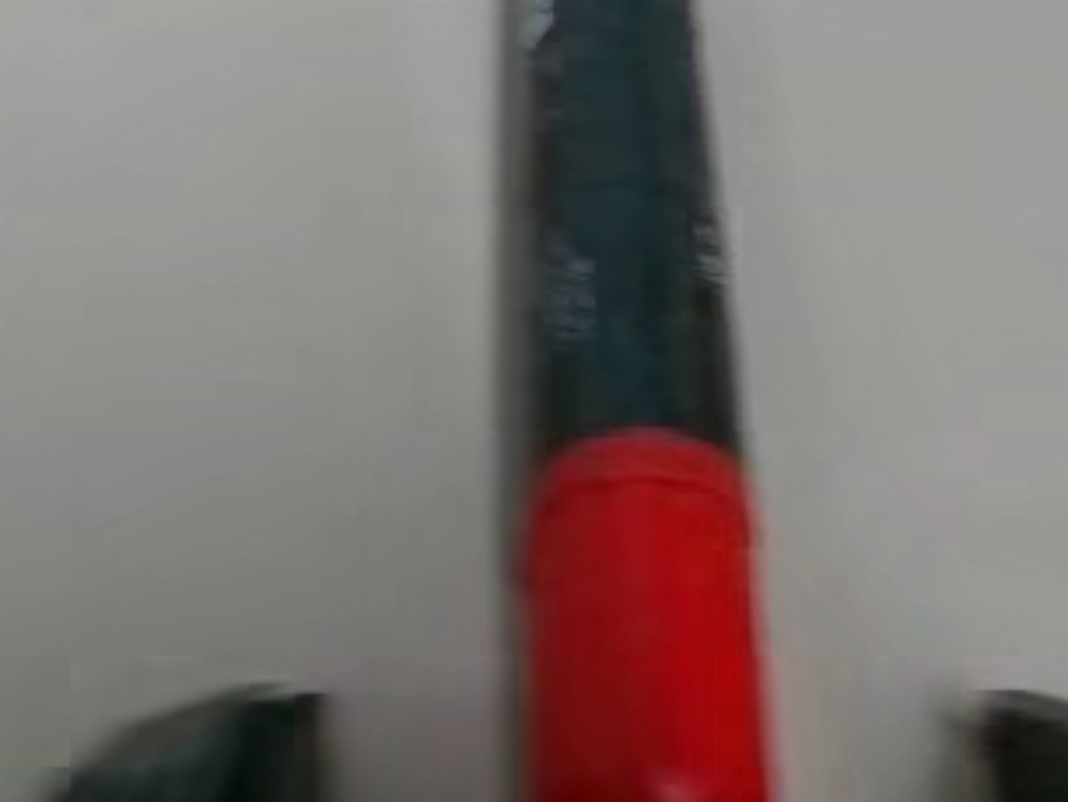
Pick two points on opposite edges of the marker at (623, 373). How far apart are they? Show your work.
Real span: about 1.4 cm
Edges: (534, 378), (733, 367)
Span in the image = sqrt((733 - 534)^2 + (378 - 367)^2) = 199 px
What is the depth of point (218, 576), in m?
0.108
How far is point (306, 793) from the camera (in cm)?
9.3
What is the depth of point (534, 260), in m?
0.106
